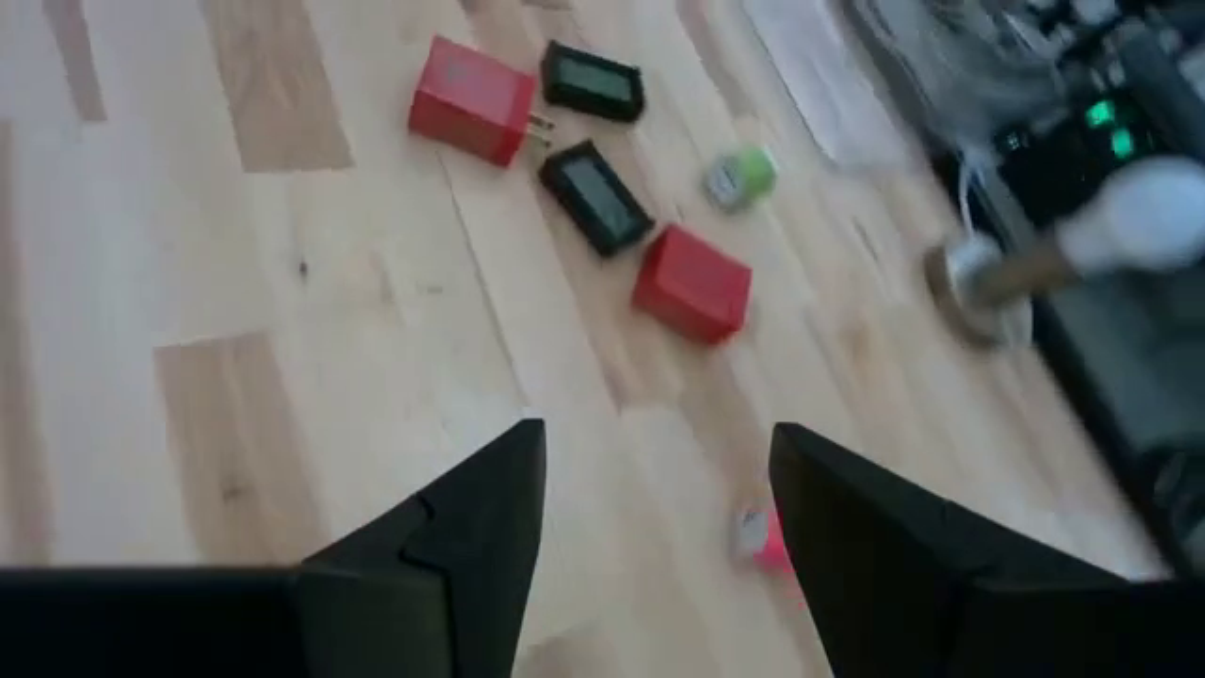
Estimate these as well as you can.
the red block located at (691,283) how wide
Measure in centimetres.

approximately 6.1cm

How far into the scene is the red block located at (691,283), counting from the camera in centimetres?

approximately 31.9cm

